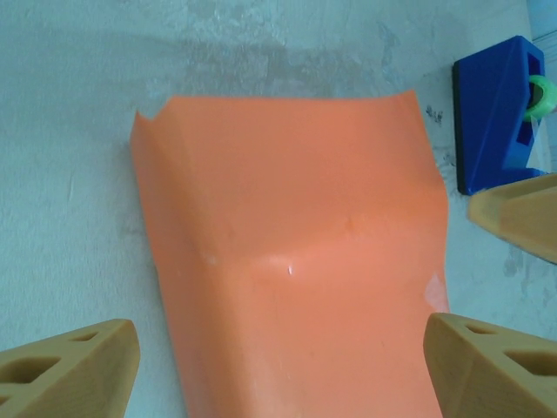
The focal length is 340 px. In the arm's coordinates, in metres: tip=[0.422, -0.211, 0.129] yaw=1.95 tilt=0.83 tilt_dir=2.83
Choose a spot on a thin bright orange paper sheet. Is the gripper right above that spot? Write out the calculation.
Thin bright orange paper sheet: pixel (294, 211)
Going straight down, the gripper lands at: (211, 310)
Offset right in the image ~ 0.032 m
Offset up in the image ~ 0.040 m
Image right, in the arm's axes = (cos(yaw), sin(yaw)) = (cos(1.95), sin(1.95)) = (-0.370, 0.929)
Image up, in the arm's axes = (-sin(yaw), cos(yaw)) = (-0.929, -0.370)
Move = offset right * image right + offset up * image up = 0.032 * (-0.370, 0.929) + 0.040 * (-0.929, -0.370) = (-0.049, 0.015) m
New position = tip + move = (0.422, -0.211) + (-0.049, 0.015) = (0.373, -0.196) m
Distance to move = sqrt((-0.049)**2 + 0.015**2) = 0.051 m
Lined up (within 0.02 m)? 0.051 >= 0.02, so no
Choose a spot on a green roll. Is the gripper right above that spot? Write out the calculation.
Green roll: pixel (544, 100)
Going straight down, the gripper lands at: (211, 310)
Offset right in the image ~ 0.333 m
Offset up in the image ~ 0.172 m
Image right, in the arm's axes = (cos(yaw), sin(yaw)) = (cos(1.95), sin(1.95)) = (-0.370, 0.929)
Image up, in the arm's axes = (-sin(yaw), cos(yaw)) = (-0.929, -0.370)
Move = offset right * image right + offset up * image up = 0.333 * (-0.370, 0.929) + 0.172 * (-0.929, -0.370) = (-0.283, 0.246) m
New position = tip + move = (0.422, -0.211) + (-0.283, 0.246) = (0.139, 0.035) m
Distance to move = sqrt((-0.283)**2 + 0.246**2) = 0.375 m
Lined up (within 0.02 m)? 0.375 >= 0.02, so no
